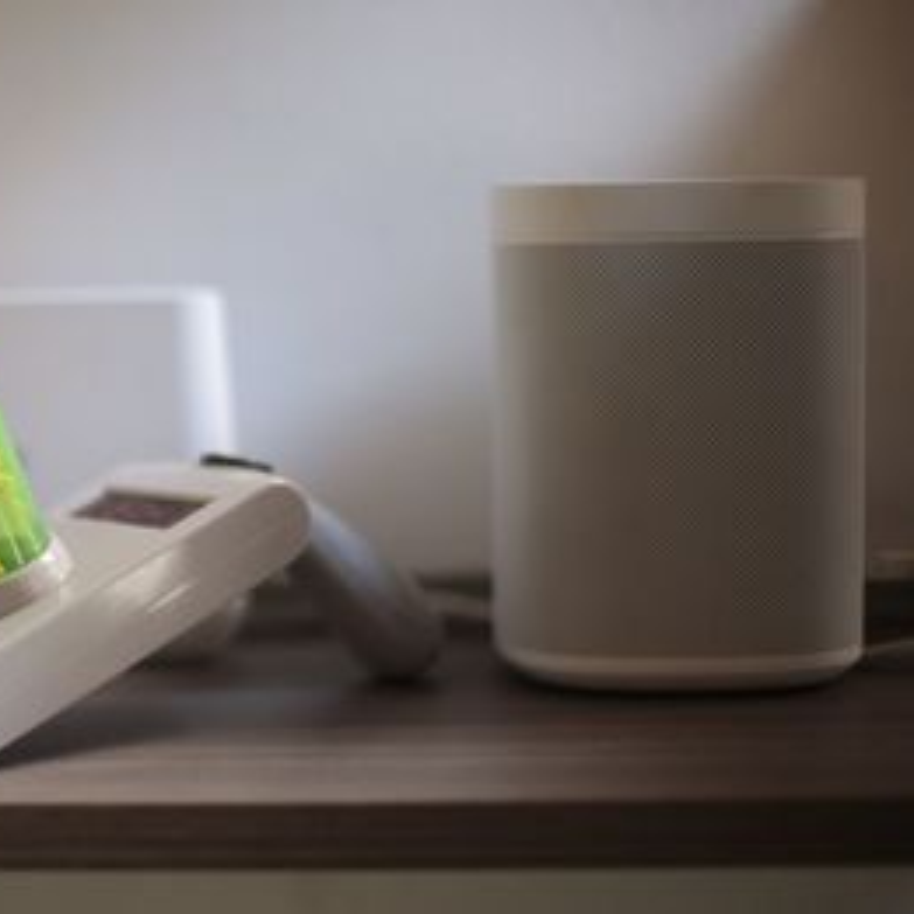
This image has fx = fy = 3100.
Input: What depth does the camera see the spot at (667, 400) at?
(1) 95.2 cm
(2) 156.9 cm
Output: 1
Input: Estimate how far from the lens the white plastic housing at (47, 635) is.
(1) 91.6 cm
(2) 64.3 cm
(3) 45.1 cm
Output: 1
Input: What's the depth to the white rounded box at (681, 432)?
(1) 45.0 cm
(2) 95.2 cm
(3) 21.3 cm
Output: 2
